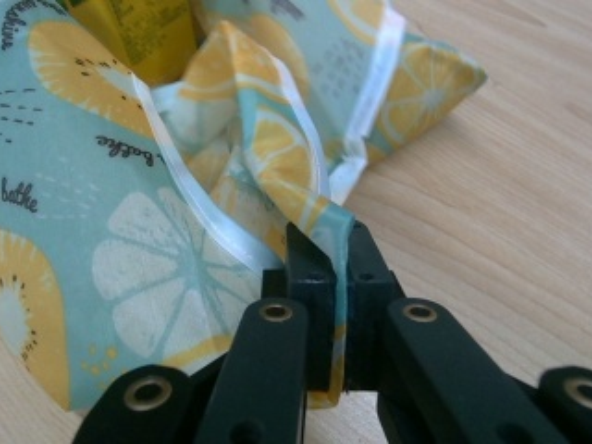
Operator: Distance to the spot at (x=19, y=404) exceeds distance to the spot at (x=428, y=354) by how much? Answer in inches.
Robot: Roughly 2.7 in.
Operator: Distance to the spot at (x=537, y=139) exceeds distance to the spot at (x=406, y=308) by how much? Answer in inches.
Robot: Roughly 4.8 in.
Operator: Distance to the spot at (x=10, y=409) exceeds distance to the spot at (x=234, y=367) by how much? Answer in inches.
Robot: Roughly 2.8 in.
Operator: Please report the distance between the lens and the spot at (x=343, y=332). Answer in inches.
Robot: Roughly 3.2 in from the viewpoint.
